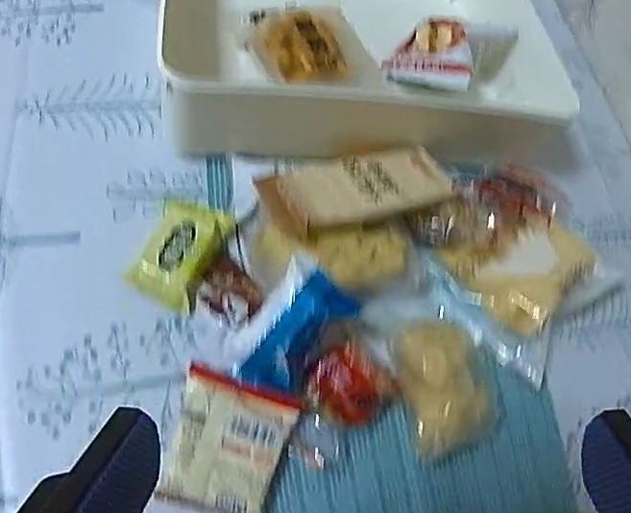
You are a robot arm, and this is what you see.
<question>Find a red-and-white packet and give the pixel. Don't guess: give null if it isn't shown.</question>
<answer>(432, 50)</answer>
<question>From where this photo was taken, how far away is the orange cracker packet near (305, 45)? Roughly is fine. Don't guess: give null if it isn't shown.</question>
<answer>~43 centimetres</answer>
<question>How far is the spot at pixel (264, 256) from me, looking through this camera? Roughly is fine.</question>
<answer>~38 centimetres</answer>
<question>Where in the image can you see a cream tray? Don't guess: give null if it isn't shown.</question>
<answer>(214, 86)</answer>
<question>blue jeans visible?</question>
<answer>no</answer>
